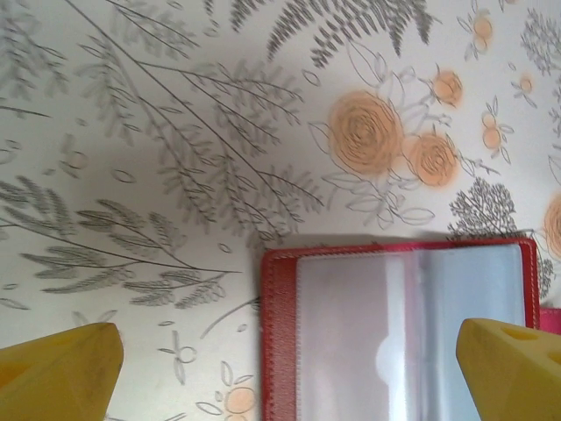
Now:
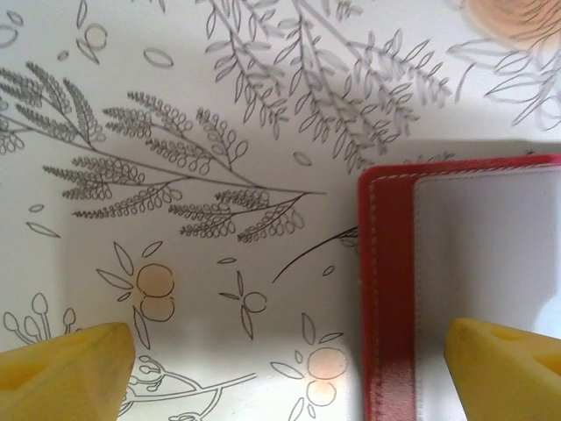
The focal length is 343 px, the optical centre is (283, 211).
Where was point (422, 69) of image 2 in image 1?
[306, 190]
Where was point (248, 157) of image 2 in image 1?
[186, 247]
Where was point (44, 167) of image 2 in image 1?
[21, 254]
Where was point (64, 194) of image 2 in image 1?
[36, 274]
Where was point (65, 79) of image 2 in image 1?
[49, 189]
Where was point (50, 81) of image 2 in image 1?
[36, 190]
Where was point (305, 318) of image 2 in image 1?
[224, 365]
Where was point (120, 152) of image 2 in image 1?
[88, 242]
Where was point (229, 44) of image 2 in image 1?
[175, 169]
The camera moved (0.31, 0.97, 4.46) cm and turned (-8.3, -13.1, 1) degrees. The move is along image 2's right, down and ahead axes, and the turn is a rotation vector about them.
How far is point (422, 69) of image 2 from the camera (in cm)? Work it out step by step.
Same point in image 1: (306, 190)
Lens distortion: small
Corrected for the turn = (306, 190) rotated by (8.3, 13.1, -1) degrees = (388, 136)
Shift in y = 136 - 69 = 67 px
Pixels from centre = 136 - 211 = -75 px
Depth = (focal length × move down - pixels from centre × move ahead) / shift = (343 × 0.97 - (-75) × 4.46) / 67 = (332.71 - (-334.5)) / 67 = 667.21 / 67 = 10.0 cm
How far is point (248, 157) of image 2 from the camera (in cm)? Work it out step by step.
Same point in image 1: (186, 247)
Lens distortion: small
Corrected for the turn = (186, 247) rotated by (8.3, 13.1, -1) degrees = (267, 198)
Shift in y = 198 - 157 = 41 px
Pixels from centre = 198 - 211 = -13 px
Depth = (focal length × move down - pixels from centre × move ahead) / shift = (343 × 0.97 - (-13) × 4.46) / 41 = (332.71 - (-57.98)) / 41 = 390.69 / 41 = 9.5 cm
